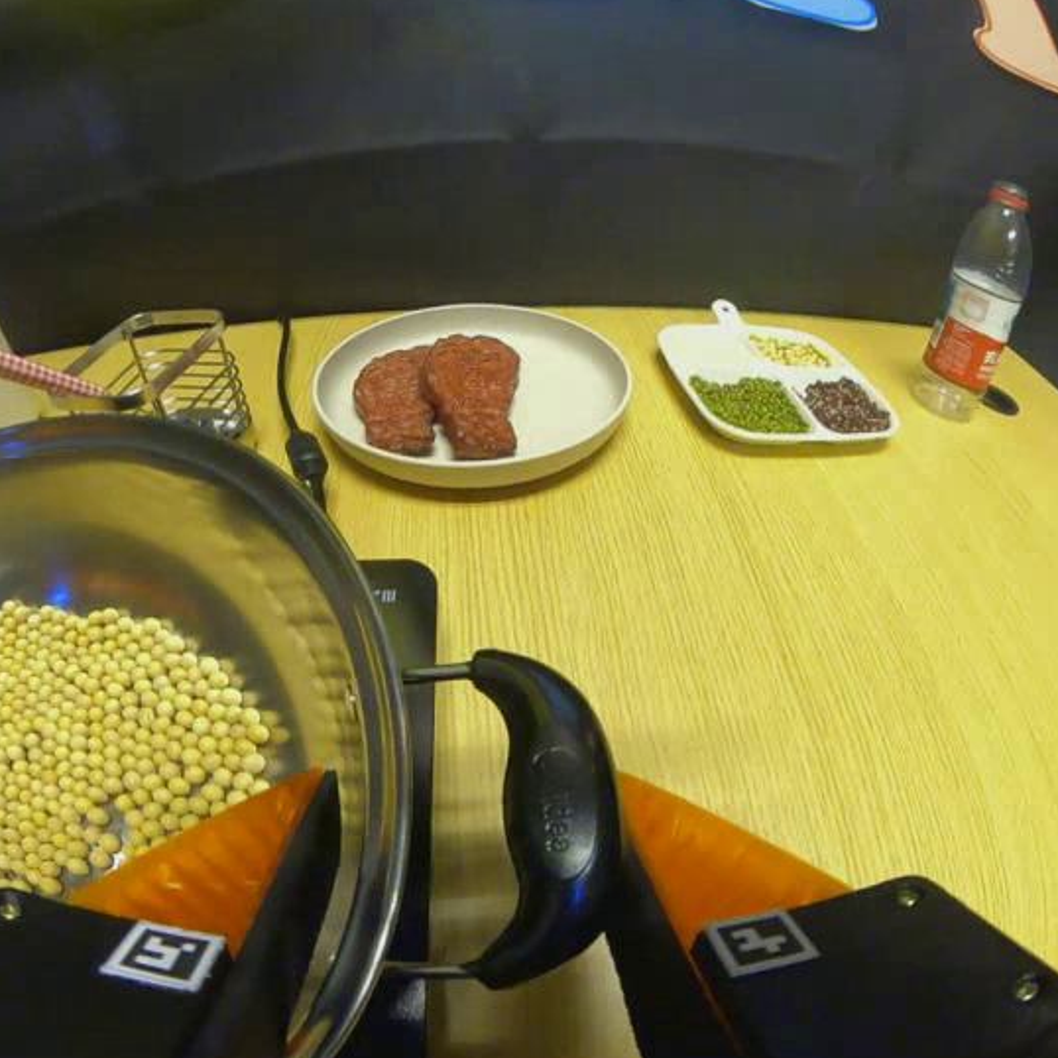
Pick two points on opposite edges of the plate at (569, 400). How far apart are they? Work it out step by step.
True size: about 19.9 cm
Opposite edges: (313, 397), (628, 397)
Size in pixels = 628 - 313 = 315 px
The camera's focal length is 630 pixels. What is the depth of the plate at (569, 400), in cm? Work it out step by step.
Depth = focal length * true size / size in pixels = 630 * 19.9 / 315 = 39.8 cm
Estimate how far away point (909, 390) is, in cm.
40.1
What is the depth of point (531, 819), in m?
0.11
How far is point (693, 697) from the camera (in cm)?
24.1
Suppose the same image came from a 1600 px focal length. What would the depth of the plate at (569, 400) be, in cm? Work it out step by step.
Depth = focal length * true size / size in pixels = 1600 * 19.9 / 315 = 101.1 cm
